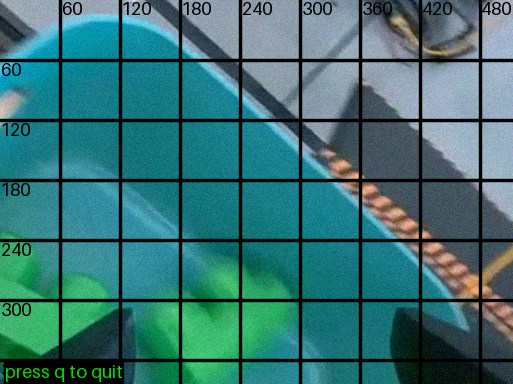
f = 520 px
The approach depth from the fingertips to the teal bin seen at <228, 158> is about 4in.
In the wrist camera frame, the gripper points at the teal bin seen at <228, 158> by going up.
